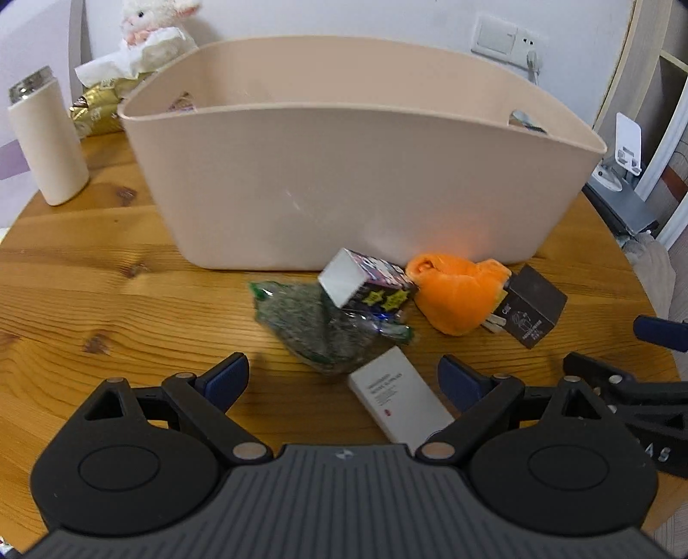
<question>Along the viewing direction, how far away is the beige plastic bin at (344, 171)? Answer in a sentence.</question>
<answer>The beige plastic bin at (344, 171) sits 5.4 in from the camera.</answer>
<question>Estimate how far the patterned small box at (365, 286) lies from the black cube at (531, 305) in the physical scene. Answer in a sentence.</question>
<answer>Taking depth into account, the black cube at (531, 305) and the patterned small box at (365, 286) are 4.2 in apart.</answer>
<question>The orange cloth toy at (456, 296) is how far from the camera? Answer in a sentence.</question>
<answer>The camera is separated from the orange cloth toy at (456, 296) by 7.0 in.</answer>
<question>Camera-wise, the gold packet at (96, 107) or the white card box at (397, 397), which is closer? Answer in a sentence.</question>
<answer>Checking the gold packet at (96, 107) against the white card box at (397, 397), the one with less depth is the white card box.</answer>
<question>Find out if the black cube at (531, 305) is farther than 4 in from the camera
Write 1 for yes and 0 for no.</question>
<answer>1</answer>
<question>the depth at the green foil packet at (318, 327)? Answer in a sentence.</question>
<answer>Seen from the camera, the green foil packet at (318, 327) lies at a depth of 6.4 in.</answer>
